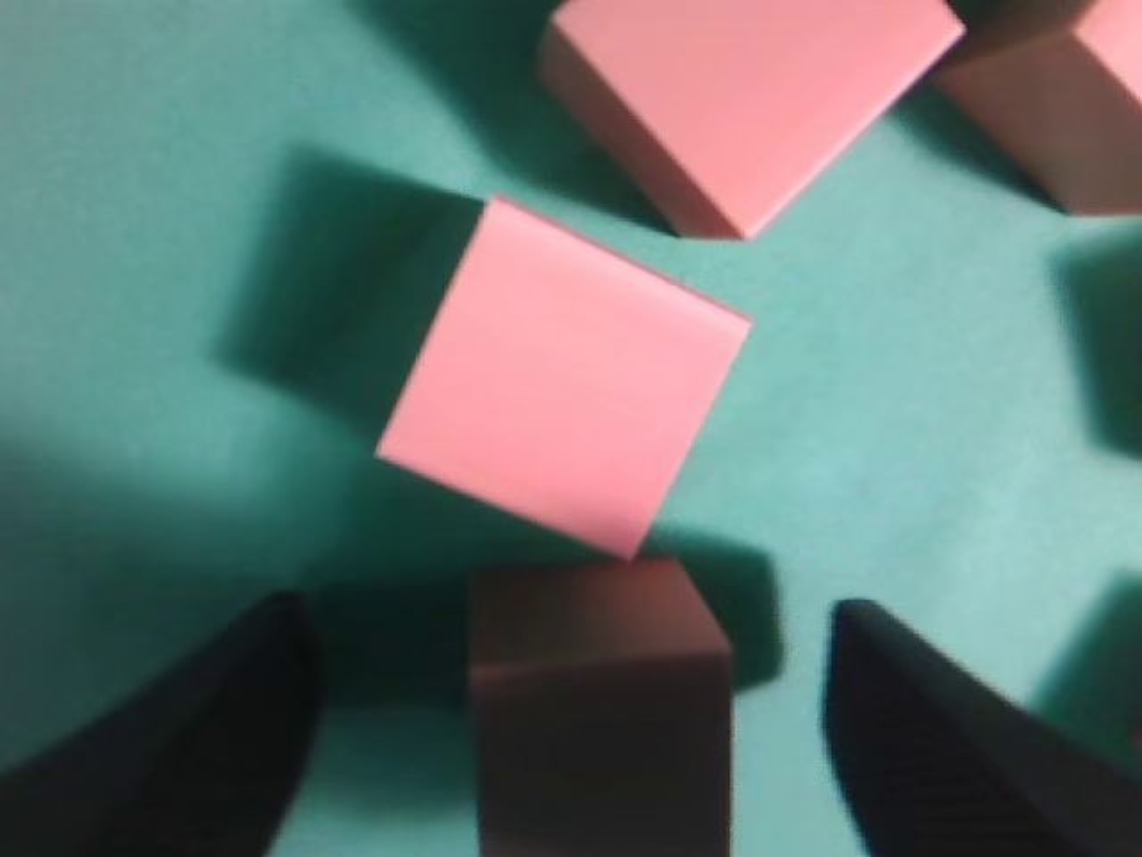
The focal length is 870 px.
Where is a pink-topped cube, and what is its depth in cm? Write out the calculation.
Pixel: (568, 374)
Opposite edges: (434, 324), (690, 446)
Size in pixels = √((690 - 434)² + (446 - 324)²) = 284 px
Real size ≈ 3.0 cm
Depth = focal length × real size / size in pixels = 870 × 3.0 / 284 = 9.2 cm
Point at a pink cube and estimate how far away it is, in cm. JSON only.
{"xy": [723, 102], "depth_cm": 8.9}
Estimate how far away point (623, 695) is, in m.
0.099
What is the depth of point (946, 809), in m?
0.085
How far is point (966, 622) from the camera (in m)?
0.136
